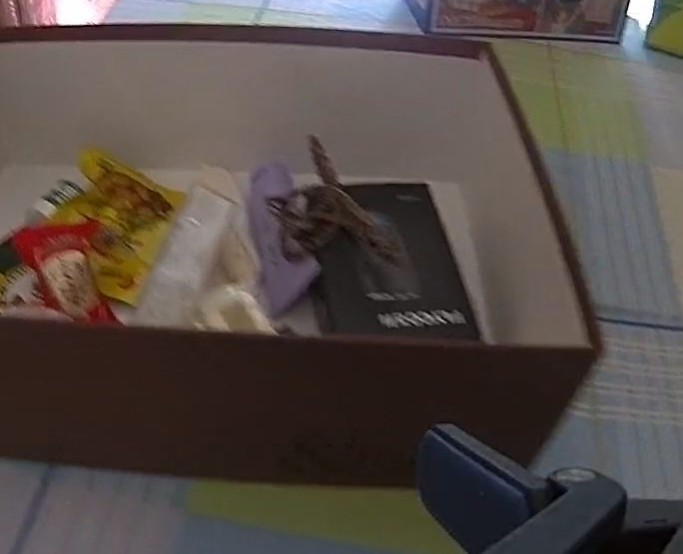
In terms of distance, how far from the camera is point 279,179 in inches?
18.73

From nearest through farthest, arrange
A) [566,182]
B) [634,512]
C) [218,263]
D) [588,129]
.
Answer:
[634,512], [218,263], [566,182], [588,129]

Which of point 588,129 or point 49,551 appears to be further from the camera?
point 588,129

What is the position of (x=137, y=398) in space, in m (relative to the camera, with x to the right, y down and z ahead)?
(-0.084, 0.052, 0.300)

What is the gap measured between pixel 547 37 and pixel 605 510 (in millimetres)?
687

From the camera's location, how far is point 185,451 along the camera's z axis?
1.089 ft

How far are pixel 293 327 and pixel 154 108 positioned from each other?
6.95 inches

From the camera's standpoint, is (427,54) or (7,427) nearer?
(7,427)

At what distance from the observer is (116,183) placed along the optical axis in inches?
17.81

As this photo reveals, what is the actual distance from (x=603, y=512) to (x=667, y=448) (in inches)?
13.75

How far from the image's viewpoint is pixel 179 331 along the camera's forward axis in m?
0.269

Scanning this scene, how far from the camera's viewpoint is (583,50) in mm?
695

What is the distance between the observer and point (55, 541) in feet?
1.038

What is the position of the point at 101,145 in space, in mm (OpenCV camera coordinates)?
(-165, -92, 490)

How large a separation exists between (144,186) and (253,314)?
5.35 inches

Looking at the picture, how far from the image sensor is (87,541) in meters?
0.320

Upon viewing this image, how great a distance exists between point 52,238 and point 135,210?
0.066m

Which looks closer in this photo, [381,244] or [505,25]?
[381,244]

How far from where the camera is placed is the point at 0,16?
1.595 metres

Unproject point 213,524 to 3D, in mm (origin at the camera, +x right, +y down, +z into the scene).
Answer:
(-57, 118, 336)

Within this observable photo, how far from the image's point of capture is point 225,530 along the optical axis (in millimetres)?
335

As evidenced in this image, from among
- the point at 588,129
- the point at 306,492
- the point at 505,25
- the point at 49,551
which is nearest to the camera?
the point at 49,551

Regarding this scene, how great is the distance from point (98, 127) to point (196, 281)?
170 mm
